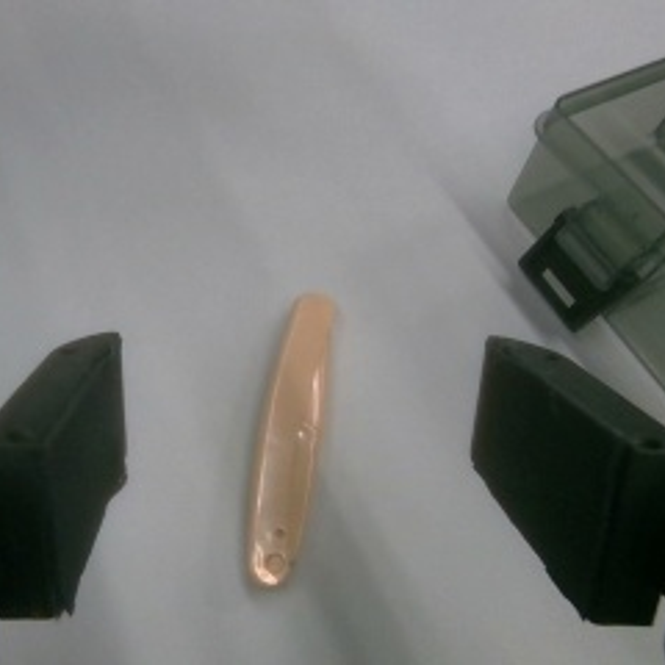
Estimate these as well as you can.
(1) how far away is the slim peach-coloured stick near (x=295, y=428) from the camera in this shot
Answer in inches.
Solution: 6.4 inches.
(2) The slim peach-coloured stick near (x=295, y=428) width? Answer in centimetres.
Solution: 1.7 centimetres.
